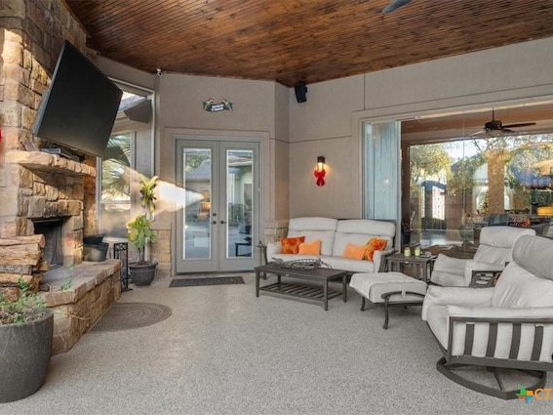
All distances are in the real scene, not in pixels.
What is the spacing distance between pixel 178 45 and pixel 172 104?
1363 millimetres

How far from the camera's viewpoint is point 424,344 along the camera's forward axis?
352cm

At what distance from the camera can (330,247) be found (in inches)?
250

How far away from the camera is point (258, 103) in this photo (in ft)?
23.5

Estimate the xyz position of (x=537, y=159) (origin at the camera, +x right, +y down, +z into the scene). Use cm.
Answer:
(411, -75, 620)

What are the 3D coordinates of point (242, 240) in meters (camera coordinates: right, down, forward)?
(-0.61, 0.59, 7.21)

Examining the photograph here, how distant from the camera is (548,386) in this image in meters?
2.73

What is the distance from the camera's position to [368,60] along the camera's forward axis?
20.0ft

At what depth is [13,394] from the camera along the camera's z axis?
2563mm

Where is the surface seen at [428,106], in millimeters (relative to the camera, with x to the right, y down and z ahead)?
(2304, -1521, 6019)

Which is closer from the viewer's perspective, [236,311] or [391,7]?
[391,7]

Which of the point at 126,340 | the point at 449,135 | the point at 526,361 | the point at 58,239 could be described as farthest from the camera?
the point at 449,135

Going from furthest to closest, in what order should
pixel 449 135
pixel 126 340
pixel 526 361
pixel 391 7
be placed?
pixel 449 135 > pixel 126 340 > pixel 391 7 > pixel 526 361

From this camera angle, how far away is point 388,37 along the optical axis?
5276mm

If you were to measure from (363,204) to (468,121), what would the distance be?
2071 mm

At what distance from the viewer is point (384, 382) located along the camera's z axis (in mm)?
2798

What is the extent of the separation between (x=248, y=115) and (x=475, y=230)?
4.32 meters

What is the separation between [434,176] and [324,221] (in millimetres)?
2241

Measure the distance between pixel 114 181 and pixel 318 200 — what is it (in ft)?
11.2

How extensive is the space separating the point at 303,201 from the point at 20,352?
538cm

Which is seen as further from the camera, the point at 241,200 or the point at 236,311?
the point at 241,200

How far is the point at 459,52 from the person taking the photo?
5682 millimetres

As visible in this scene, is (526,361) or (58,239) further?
(58,239)
